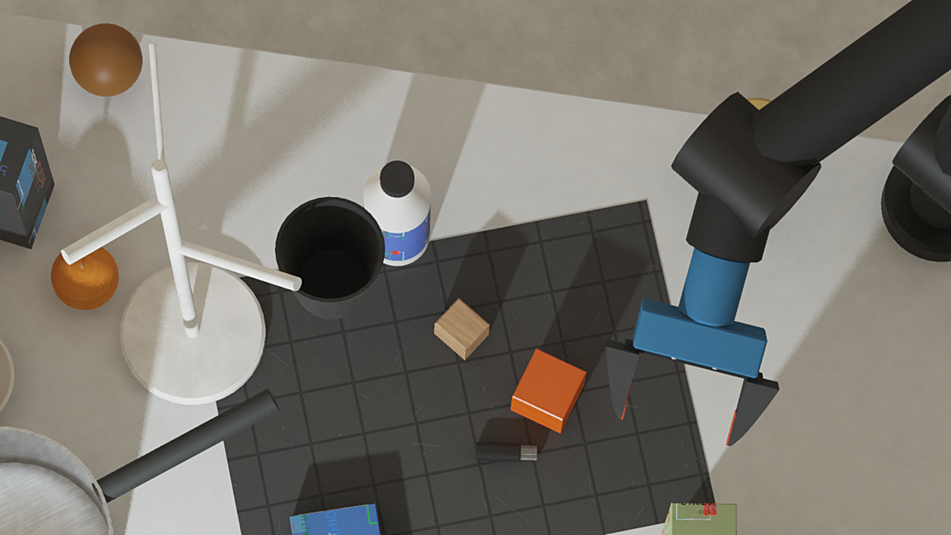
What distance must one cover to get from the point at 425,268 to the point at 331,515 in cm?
25.0

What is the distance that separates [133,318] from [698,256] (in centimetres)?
61.9

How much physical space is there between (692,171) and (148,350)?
0.629 metres

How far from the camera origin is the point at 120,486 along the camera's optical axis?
10.550ft

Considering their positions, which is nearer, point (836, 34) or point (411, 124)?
point (411, 124)

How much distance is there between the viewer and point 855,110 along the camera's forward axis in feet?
9.538

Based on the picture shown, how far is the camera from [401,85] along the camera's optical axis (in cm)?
344.4

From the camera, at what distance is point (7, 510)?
3.322 m

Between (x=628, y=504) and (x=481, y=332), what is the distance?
7.92 inches

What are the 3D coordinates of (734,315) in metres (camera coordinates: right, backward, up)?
(0.207, -2.993, -0.038)

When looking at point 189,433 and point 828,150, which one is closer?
point 828,150

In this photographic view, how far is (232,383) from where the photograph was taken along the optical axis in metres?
3.347

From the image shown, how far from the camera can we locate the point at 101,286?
333.6cm

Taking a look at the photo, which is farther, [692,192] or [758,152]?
[692,192]

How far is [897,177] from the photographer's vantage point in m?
3.392

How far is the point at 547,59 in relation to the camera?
4190mm

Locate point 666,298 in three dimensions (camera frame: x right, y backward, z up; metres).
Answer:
(0.173, -3.391, -0.028)
